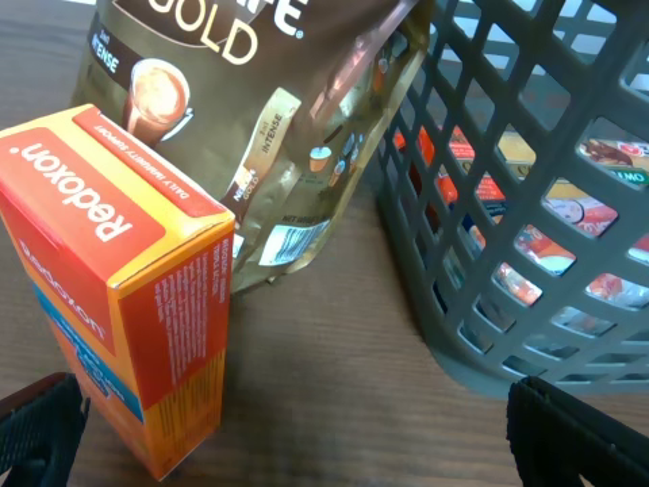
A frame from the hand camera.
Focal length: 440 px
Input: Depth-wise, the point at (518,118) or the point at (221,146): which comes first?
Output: point at (518,118)
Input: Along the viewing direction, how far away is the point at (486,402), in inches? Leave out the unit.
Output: 10.1
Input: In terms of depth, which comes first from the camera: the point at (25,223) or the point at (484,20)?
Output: point at (25,223)
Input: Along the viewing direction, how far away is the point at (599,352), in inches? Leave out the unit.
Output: 8.0
